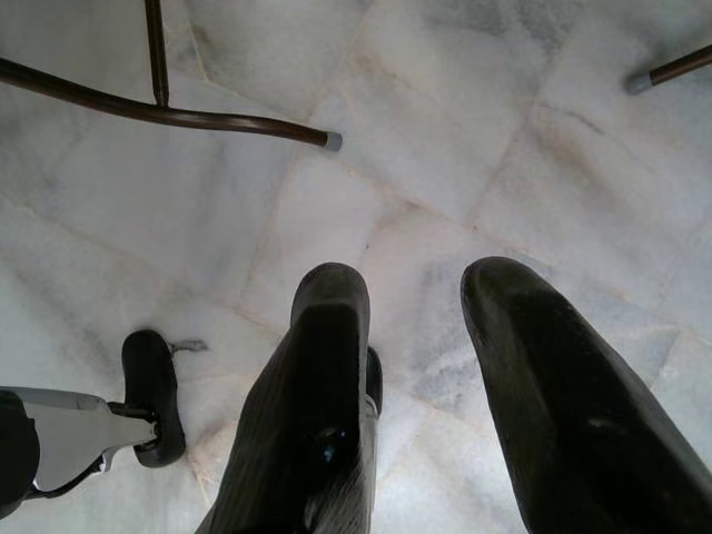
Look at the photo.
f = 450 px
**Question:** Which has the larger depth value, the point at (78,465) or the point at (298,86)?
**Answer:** The point at (298,86) is the farther one.

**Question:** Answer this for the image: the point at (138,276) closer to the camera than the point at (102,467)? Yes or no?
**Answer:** no

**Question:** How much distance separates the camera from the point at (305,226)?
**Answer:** Estimated at 64.3 cm.

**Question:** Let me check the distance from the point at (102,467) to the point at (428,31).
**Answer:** Best guess: 68.4 cm.

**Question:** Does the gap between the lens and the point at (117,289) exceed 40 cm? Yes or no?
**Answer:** yes

